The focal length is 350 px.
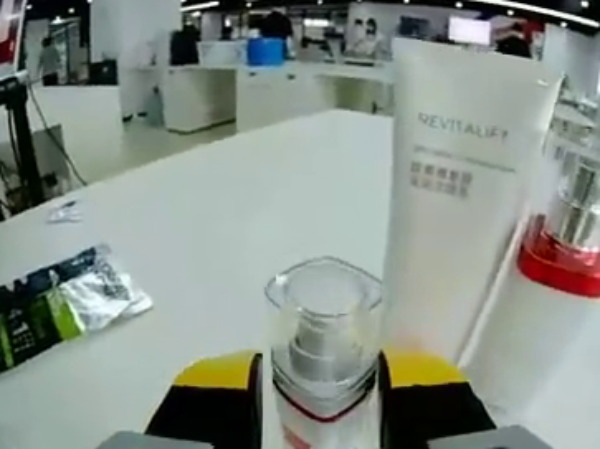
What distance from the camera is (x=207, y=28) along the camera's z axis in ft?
15.768

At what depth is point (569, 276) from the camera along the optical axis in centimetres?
8.6

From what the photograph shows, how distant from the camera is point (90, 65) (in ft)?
12.320

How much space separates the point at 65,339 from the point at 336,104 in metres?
2.931

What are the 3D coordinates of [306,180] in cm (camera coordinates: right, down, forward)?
(0.9, -6.2, 49.3)

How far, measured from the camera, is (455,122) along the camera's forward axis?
0.100 metres

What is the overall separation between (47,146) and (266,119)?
69.62 inches

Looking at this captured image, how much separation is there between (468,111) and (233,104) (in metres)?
3.995

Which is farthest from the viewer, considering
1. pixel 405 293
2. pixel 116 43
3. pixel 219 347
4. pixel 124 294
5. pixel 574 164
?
pixel 116 43

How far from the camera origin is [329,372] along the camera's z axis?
0.097m

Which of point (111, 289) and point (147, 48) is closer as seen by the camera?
point (111, 289)

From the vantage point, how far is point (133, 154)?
2.949 m

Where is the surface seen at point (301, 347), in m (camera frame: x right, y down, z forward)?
(0.000, 0.036, 0.098)

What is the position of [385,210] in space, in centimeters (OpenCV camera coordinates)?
(10.4, -1.7, 41.4)

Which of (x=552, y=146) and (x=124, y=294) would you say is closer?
(x=552, y=146)

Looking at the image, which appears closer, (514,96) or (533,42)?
(514,96)

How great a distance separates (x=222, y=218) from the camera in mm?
387

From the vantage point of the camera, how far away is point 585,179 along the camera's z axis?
8.1 cm

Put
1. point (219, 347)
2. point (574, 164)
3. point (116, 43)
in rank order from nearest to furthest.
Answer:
point (574, 164), point (219, 347), point (116, 43)

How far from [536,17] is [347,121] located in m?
5.706

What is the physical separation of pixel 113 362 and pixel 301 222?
0.805ft

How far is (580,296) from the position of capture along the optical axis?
0.085 metres

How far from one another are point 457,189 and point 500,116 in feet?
0.091
